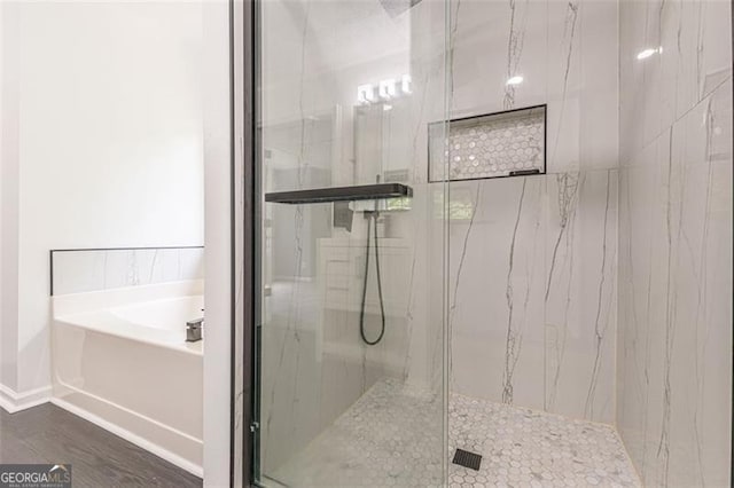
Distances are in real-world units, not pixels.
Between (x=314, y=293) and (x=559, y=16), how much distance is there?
2.04 meters

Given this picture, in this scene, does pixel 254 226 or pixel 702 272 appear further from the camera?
pixel 254 226

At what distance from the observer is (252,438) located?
131cm

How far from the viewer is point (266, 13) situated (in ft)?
4.32

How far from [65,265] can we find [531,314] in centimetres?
319

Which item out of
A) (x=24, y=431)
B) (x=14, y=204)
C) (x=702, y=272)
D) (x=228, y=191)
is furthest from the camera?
(x=14, y=204)

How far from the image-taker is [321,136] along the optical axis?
4.55 feet

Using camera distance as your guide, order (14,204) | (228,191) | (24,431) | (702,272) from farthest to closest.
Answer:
1. (14,204)
2. (24,431)
3. (228,191)
4. (702,272)

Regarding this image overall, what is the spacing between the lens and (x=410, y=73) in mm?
1294

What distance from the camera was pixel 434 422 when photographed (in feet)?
4.22

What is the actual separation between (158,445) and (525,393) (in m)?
2.03

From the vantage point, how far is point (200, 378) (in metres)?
1.58

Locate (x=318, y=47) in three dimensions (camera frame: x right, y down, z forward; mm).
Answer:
(-205, -828, 1406)

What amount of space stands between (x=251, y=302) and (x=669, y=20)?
1732 mm

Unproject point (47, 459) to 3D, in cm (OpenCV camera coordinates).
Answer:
(-157, 106, 164)

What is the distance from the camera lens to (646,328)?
129 cm

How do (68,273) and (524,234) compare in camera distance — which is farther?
(68,273)

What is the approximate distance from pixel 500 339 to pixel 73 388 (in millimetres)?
2747

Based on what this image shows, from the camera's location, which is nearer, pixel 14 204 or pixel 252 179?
pixel 252 179

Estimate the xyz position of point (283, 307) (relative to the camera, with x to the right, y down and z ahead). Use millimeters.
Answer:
(-343, 263, 1378)

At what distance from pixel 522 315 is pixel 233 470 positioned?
1.67 meters

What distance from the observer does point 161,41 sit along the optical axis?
2984 mm

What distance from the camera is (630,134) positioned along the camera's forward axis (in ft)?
5.06
